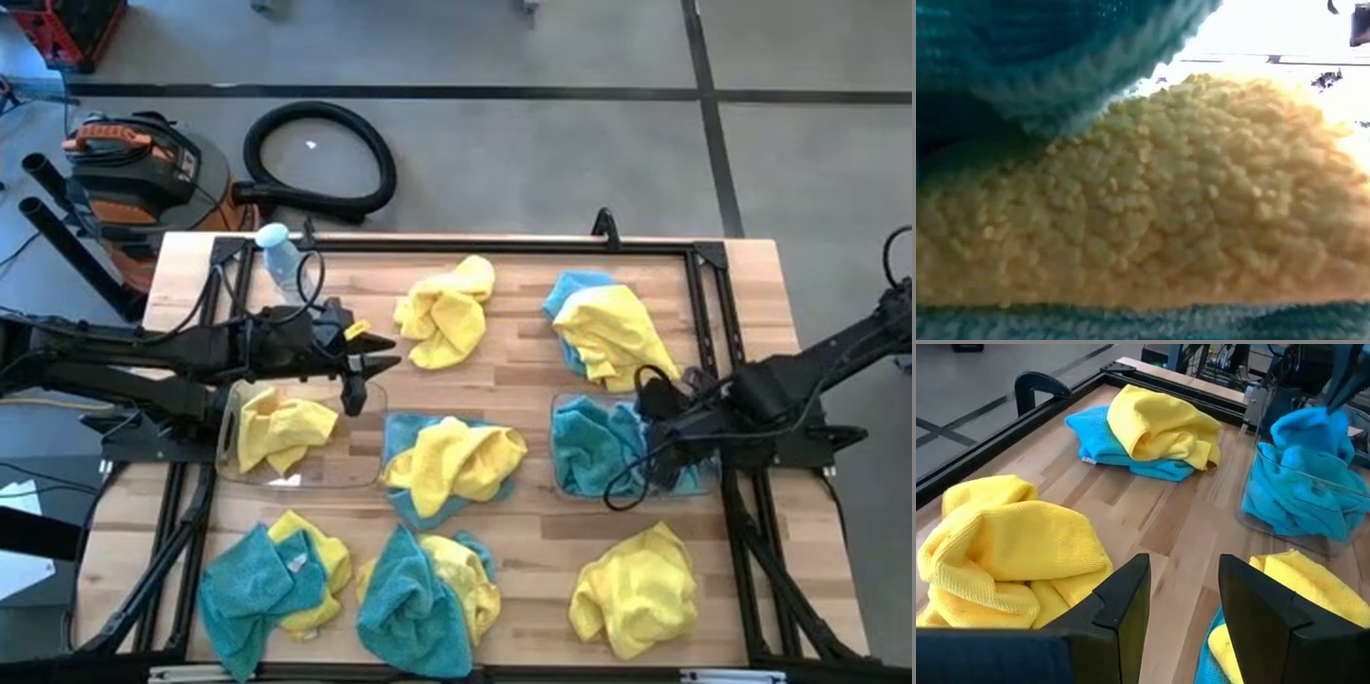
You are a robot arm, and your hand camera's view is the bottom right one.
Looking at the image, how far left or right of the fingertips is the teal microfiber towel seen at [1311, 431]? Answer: right by 20cm
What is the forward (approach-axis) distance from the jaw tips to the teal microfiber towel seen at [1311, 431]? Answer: 34cm
